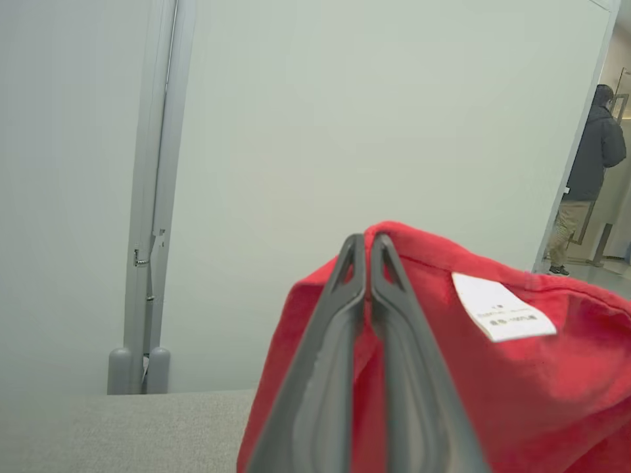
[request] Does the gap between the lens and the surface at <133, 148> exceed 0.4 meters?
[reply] yes
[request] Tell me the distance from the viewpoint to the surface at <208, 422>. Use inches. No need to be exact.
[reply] Its depth is about 15 inches.
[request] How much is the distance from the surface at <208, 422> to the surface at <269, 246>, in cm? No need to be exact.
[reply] They're about 36 centimeters apart.
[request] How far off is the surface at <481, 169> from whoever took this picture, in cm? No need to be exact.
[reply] Roughly 73 centimeters from the viewpoint.
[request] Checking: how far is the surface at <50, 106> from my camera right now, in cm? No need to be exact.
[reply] Approximately 53 centimeters.
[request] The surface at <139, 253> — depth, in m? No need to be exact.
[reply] 0.63 meters, roughly.
